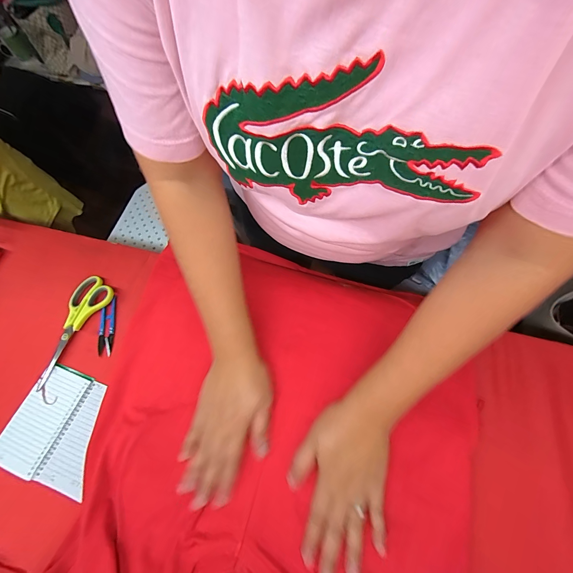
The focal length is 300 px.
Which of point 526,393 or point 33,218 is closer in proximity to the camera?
point 526,393

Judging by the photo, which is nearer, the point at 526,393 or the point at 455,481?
the point at 455,481

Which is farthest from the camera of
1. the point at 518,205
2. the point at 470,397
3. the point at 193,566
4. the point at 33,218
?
the point at 33,218

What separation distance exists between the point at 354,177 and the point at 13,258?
65.2cm

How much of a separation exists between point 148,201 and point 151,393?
0.63 metres

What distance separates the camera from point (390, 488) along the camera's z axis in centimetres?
36.6

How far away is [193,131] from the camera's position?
0.27 m

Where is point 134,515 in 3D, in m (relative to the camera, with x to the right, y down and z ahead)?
(-0.184, 0.276, 0.356)

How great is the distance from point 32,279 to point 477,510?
2.512ft

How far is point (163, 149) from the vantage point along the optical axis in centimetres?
27.6

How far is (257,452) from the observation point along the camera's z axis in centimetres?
37.1

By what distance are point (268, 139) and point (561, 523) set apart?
52.4cm

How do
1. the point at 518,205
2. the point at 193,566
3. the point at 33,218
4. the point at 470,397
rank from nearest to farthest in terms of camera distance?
the point at 518,205 → the point at 193,566 → the point at 470,397 → the point at 33,218

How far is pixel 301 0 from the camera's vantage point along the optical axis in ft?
0.48

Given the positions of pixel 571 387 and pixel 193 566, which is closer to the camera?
pixel 193 566

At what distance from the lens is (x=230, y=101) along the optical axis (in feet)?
0.67

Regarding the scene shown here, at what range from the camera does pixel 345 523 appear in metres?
0.34

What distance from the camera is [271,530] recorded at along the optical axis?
34.4cm

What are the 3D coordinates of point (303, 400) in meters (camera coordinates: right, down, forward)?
(0.022, 0.148, 0.385)

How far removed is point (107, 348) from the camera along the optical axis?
46.8 cm

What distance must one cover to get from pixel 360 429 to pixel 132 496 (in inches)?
11.48

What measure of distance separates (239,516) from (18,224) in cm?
67.0

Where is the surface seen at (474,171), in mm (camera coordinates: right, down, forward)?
(118, -72, 185)
